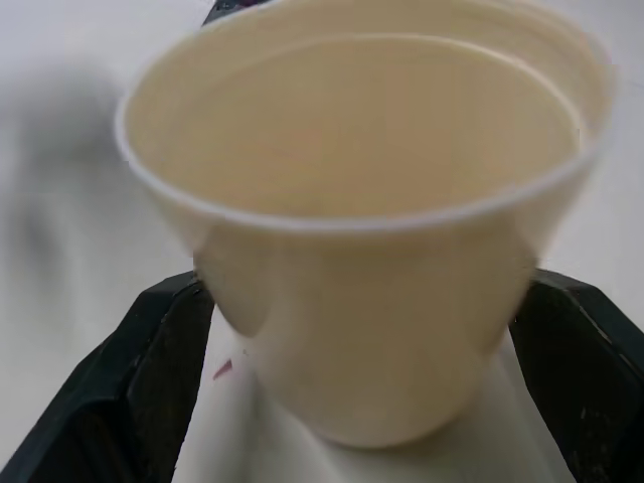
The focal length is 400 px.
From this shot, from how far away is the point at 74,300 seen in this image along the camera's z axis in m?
0.139

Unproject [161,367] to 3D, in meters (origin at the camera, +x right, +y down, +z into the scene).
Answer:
(-0.026, 0.021, 0.065)

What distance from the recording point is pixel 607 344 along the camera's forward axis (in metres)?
0.062

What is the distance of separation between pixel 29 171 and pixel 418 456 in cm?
21.5

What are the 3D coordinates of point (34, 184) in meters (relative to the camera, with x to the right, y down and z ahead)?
(-0.135, -0.028, 0.188)

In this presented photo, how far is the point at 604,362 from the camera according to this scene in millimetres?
62

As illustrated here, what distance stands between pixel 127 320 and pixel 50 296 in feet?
0.317

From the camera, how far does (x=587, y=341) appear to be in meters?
0.066

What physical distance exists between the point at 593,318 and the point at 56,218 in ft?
0.626

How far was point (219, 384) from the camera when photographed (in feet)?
0.360

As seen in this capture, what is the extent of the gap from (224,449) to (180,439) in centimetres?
3.0

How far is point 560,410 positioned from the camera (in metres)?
0.072

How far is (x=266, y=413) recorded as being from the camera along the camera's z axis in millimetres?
104

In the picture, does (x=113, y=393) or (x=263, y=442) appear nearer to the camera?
(x=113, y=393)

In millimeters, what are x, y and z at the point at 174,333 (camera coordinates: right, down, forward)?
(-25, 16, 70)

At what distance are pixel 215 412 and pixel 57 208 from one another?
12.7cm

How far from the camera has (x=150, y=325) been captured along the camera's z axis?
0.066 meters

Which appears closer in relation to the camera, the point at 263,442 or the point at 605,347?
the point at 605,347

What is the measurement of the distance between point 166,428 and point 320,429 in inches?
1.66

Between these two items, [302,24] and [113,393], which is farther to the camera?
[302,24]

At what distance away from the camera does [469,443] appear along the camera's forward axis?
0.278ft
